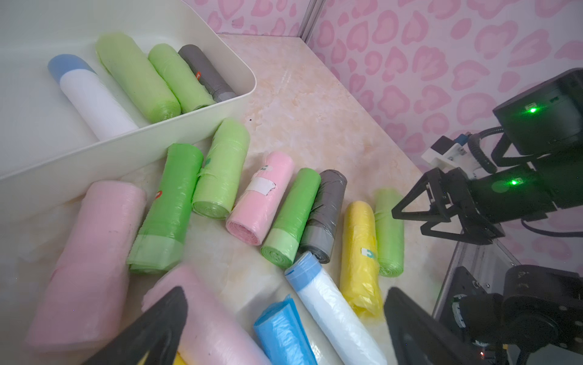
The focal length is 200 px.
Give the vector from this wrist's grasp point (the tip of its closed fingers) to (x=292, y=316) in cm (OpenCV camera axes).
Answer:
(0.8, 8.4, 12.3)

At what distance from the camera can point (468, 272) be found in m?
0.407

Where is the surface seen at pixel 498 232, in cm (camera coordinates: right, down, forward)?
(25.8, 5.8, 24.6)

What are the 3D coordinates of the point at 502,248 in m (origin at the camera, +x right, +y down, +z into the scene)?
(0.547, 0.156, 0.510)

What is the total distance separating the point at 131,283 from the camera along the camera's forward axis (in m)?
0.209

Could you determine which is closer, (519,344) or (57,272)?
(57,272)

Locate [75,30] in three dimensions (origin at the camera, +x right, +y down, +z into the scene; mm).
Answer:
(-317, -213, 307)

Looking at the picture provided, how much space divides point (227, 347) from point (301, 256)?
0.124m

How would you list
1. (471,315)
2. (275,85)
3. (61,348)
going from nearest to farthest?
(61,348), (471,315), (275,85)

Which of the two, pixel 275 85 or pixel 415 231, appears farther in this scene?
pixel 275 85

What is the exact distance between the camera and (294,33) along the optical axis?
2.256ft

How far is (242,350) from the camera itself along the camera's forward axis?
0.184 meters

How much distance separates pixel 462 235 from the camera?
267mm

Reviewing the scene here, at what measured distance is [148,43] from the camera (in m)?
0.381

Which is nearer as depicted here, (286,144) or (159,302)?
(159,302)

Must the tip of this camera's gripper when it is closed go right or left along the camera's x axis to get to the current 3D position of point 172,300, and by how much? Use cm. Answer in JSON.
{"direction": "left", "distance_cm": 4.7}

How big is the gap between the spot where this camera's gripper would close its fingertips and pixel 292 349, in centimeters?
15.0

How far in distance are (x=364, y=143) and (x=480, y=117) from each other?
0.272 meters

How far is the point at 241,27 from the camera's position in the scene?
1.839 feet

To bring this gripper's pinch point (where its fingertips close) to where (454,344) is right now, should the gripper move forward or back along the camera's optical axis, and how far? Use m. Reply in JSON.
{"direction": "back", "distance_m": 0.033}

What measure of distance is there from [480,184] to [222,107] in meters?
0.344

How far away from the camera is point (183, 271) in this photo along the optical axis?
19.4 cm

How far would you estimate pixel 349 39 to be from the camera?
632mm

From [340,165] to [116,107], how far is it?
1.232 ft

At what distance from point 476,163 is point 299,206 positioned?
248mm

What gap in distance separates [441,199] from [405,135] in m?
0.424

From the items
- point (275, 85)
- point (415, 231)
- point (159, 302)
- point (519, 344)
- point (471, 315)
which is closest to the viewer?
point (159, 302)
